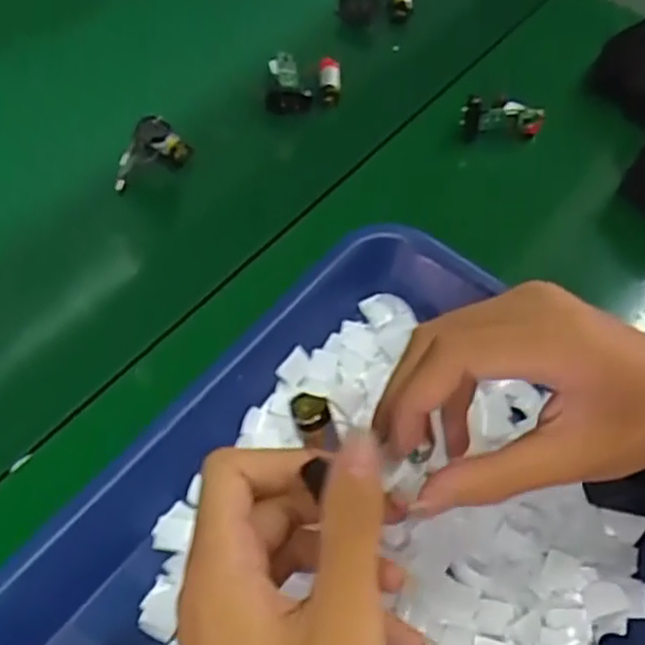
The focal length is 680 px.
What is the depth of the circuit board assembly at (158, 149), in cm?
44.8
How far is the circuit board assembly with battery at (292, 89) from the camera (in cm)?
50.0
